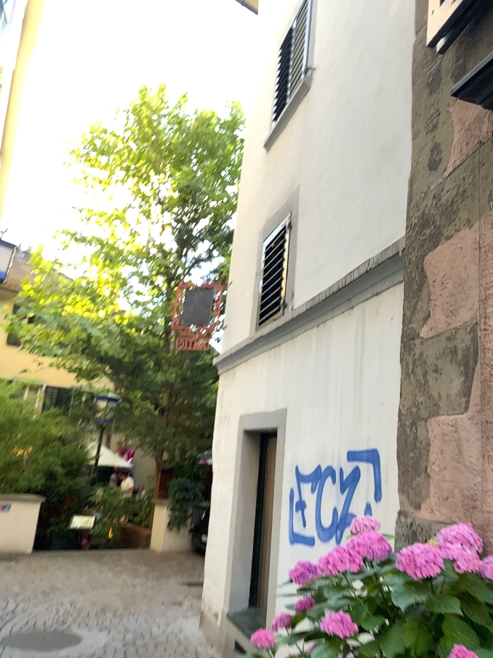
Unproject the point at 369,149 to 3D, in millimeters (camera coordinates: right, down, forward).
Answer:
(815, -1133, 3607)

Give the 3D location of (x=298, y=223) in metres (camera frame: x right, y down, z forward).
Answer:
(0.47, -0.88, 4.93)

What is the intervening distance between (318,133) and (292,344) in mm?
1826

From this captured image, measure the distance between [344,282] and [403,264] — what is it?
109 centimetres

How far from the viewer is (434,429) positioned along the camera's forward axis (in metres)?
1.90

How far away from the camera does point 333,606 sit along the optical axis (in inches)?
57.8

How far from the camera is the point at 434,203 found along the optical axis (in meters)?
2.21

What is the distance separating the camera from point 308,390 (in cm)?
401

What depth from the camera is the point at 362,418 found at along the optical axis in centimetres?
315

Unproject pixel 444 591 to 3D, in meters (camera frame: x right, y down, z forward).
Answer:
(0.47, 0.63, 1.29)

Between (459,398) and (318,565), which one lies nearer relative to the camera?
(318,565)

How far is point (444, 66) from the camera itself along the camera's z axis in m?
2.27

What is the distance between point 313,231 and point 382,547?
3.17 m

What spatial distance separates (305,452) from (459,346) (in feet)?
7.24

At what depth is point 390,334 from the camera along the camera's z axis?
3016 millimetres

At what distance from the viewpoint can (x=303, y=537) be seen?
3686 millimetres

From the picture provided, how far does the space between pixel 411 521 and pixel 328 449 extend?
157cm

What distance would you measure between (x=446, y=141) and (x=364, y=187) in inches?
56.4

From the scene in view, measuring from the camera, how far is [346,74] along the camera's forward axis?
4219 mm
